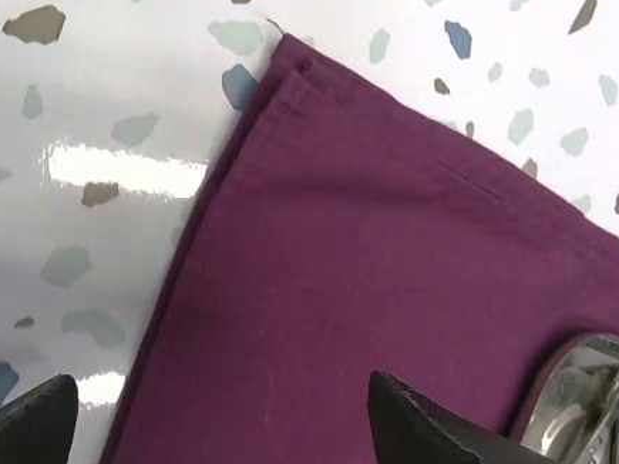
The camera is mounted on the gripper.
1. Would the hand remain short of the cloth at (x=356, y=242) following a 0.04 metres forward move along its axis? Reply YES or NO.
YES
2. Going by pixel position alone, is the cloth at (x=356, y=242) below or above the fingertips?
above
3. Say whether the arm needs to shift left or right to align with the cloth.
right
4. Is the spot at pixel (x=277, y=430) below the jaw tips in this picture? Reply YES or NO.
YES
